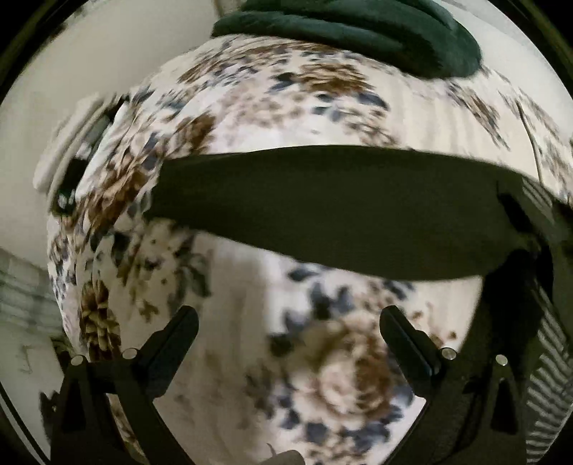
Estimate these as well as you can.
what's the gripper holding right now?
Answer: nothing, it's empty
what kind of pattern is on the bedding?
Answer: floral
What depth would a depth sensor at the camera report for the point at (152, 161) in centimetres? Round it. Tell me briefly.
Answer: About 26 cm from the camera.
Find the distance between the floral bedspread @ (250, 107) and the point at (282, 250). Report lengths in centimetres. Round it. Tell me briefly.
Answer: Estimated: 24 cm.
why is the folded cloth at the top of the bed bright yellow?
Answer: it's not yellow, it's dark green.
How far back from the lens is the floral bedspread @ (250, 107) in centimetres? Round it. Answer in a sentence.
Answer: I'd say 29 cm.
